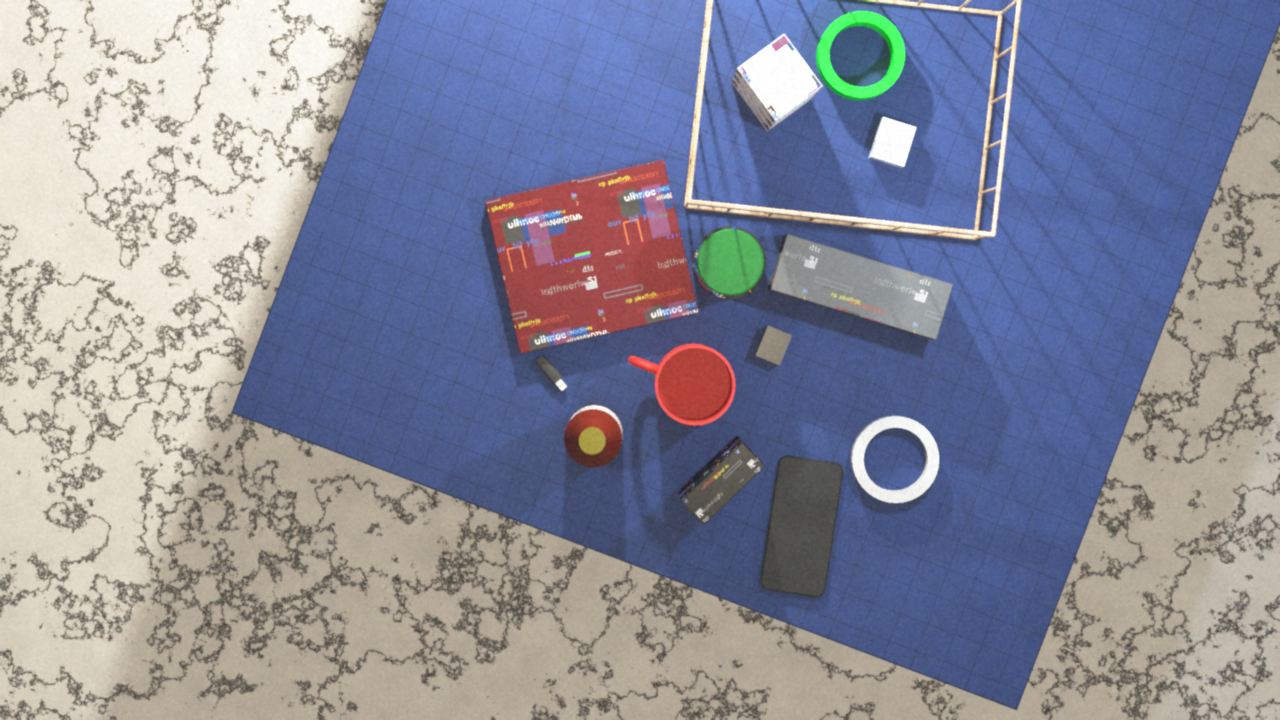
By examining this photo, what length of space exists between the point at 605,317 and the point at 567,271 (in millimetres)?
70

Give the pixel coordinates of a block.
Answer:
(773,345)

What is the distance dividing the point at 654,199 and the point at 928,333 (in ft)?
1.173

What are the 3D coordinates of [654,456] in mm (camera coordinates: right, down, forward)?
(17, 114, 3308)

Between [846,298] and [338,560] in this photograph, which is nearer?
[846,298]

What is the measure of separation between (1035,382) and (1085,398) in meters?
0.062

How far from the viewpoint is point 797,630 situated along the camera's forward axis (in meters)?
3.919

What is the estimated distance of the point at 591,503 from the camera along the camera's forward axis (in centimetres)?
330.9

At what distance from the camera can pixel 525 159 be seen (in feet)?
10.828

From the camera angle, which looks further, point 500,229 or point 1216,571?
point 1216,571

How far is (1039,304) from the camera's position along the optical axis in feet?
10.841

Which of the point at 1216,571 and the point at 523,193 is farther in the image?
the point at 1216,571

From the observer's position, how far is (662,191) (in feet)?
10.758

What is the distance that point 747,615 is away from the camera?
3.919 metres

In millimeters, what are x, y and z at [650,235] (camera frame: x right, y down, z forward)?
(12, -146, 3280)

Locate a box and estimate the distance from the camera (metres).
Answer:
(720, 480), 3.139 metres

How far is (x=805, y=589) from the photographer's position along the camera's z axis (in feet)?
10.838

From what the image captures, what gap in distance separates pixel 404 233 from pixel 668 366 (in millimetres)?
350

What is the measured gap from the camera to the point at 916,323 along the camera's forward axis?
322.6cm
